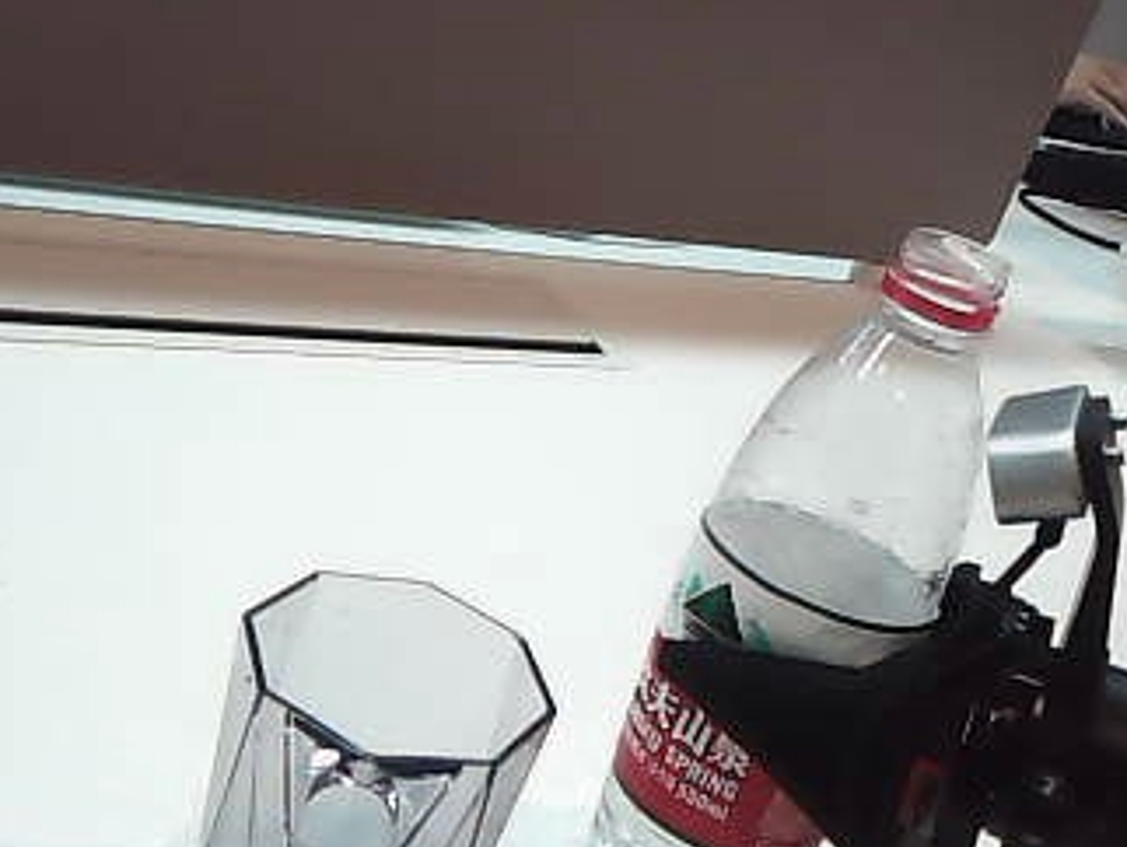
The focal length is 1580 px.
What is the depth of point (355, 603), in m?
0.433
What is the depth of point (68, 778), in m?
0.481
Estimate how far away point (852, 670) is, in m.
0.428
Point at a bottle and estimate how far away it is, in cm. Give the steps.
Pixel: (827, 537)
Opposite edges: (702, 529), (907, 635)
Apparent size = √((907 - 702)² + (635 - 529)²) = 231 px
Physical size ≈ 6.2 cm
Distance from the camera = focal length × physical size / apparent size = 1580 × 6.2 / 231 = 42.4 cm
